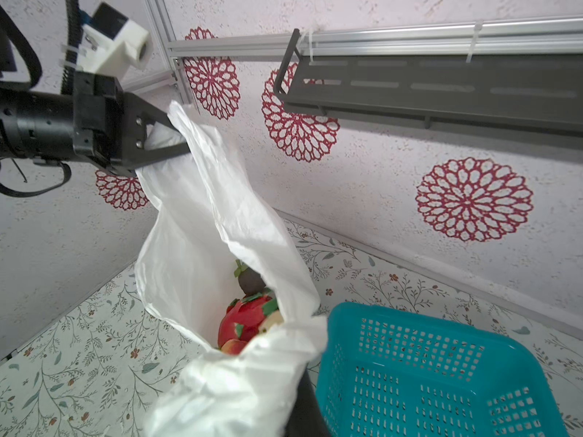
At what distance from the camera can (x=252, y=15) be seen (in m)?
0.476

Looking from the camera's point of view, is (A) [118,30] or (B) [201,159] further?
(A) [118,30]

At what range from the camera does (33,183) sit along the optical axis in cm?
51.5

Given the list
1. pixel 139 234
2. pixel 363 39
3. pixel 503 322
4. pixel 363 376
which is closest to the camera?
pixel 363 39

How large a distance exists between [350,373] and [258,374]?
421mm

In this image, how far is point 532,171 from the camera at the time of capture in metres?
0.380

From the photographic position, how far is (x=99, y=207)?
63.1 cm

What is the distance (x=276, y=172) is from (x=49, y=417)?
0.655 m

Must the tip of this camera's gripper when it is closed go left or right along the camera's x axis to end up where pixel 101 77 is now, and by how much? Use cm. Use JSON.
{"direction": "left", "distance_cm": 15.4}

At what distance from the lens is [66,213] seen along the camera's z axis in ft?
1.897

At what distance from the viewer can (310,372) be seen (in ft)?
1.429

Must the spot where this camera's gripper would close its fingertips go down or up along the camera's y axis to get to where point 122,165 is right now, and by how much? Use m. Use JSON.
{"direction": "up", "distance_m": 0.095}

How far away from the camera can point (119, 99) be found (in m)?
0.210

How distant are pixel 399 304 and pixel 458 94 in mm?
368

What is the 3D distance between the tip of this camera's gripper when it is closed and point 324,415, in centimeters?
29.9

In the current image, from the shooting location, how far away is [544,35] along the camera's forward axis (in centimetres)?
27.8

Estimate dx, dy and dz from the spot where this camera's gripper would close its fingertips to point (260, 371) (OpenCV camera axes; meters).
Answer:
(-0.005, -0.005, -0.021)

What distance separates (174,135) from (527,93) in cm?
39.6

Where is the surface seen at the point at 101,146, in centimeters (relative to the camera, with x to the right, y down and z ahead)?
(-16.3, -5.8, 20.3)

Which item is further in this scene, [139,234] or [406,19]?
[139,234]

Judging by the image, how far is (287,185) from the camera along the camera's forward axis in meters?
0.705

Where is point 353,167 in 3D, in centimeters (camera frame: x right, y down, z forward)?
(13.9, -10.9, 55.3)

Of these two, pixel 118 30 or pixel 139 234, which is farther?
pixel 139 234

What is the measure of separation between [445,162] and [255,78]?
433mm

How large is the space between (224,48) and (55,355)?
0.712 meters

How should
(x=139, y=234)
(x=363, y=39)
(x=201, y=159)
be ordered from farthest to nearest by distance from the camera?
(x=139, y=234)
(x=363, y=39)
(x=201, y=159)

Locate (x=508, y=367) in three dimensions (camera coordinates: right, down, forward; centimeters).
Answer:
(29.4, 19.0, 34.6)
